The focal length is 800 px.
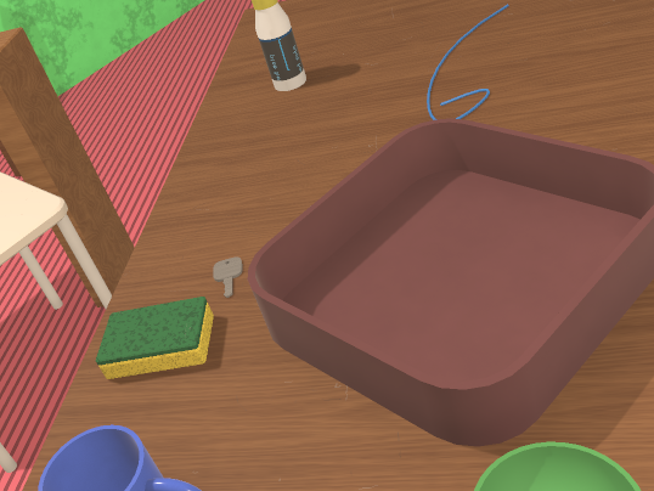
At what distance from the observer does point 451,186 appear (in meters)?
0.744

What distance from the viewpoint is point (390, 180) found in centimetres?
73.9

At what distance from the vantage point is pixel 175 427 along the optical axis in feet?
1.976

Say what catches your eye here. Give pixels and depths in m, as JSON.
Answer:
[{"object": "key", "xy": [227, 274], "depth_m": 0.727}, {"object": "sponge", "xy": [156, 338], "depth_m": 0.649}]

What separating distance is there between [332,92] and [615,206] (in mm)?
400

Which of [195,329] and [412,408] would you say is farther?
[195,329]

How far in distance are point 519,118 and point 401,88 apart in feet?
0.533

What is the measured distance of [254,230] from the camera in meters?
0.775

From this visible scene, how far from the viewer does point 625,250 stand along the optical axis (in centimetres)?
55.1

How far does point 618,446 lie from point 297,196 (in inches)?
15.85

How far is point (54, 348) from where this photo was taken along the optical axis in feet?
6.629

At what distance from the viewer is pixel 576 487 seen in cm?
48.0

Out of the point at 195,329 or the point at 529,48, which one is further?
the point at 529,48

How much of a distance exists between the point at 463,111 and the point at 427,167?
0.118 metres

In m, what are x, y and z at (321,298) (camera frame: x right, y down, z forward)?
(-0.005, 0.044, 0.670)

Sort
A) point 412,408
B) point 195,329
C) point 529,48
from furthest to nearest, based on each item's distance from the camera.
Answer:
point 529,48 > point 195,329 > point 412,408

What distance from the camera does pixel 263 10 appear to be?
93.1 cm

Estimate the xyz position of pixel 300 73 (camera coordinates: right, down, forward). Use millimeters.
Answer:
(-32, -214, 984)
